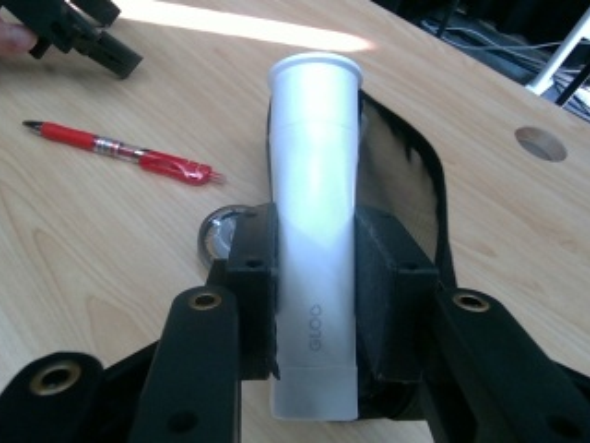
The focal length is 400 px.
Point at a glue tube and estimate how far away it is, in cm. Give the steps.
Pixel: (316, 78)
Opposite edges: (315, 54), (315, 419)
Apparent size = 419 − 54 = 365 px
Physical size ≈ 9.6 cm
Depth = focal length × physical size ÷ apparent size = 400 × 9.6 ÷ 365 = 10.5 cm
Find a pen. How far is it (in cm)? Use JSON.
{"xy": [194, 172], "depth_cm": 27.8}
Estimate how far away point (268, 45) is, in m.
0.41
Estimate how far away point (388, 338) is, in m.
0.08
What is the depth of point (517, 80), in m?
1.68
